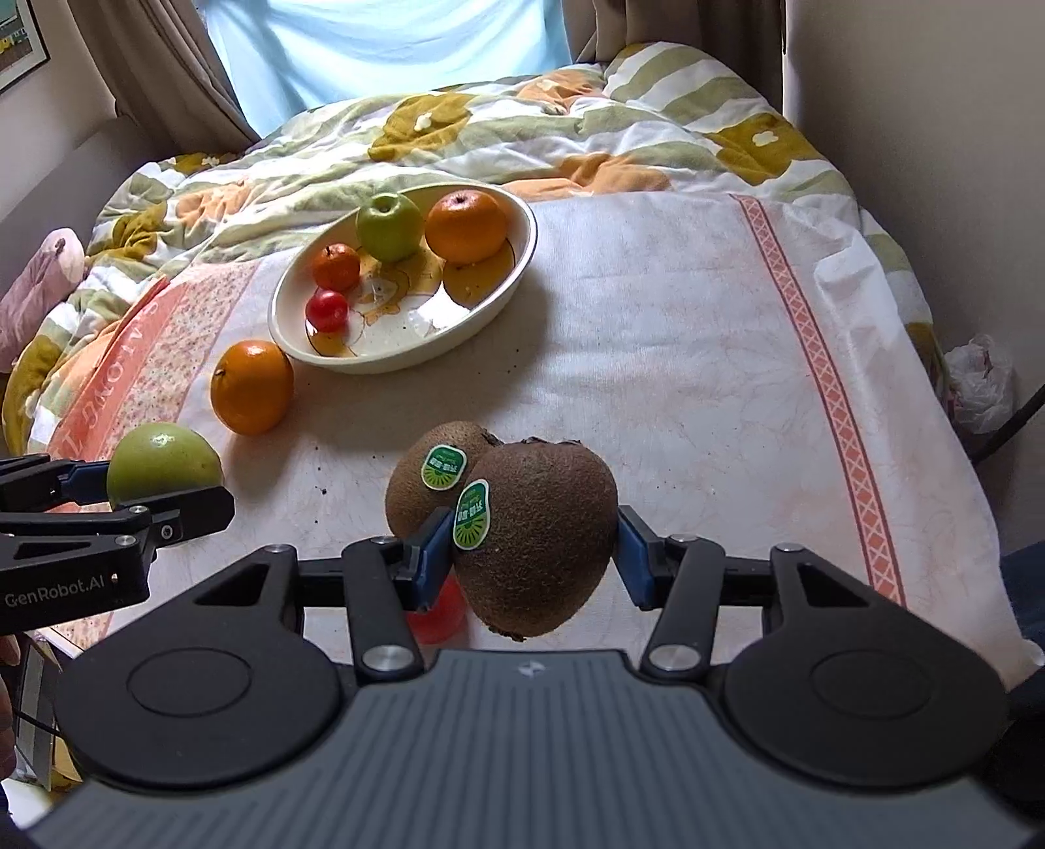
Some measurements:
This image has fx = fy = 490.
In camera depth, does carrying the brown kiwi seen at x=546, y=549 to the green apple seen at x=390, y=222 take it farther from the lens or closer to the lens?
Farther.
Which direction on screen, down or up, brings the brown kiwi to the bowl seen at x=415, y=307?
Up.
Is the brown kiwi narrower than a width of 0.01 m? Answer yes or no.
No.
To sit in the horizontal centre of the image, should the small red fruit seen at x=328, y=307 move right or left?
Right.
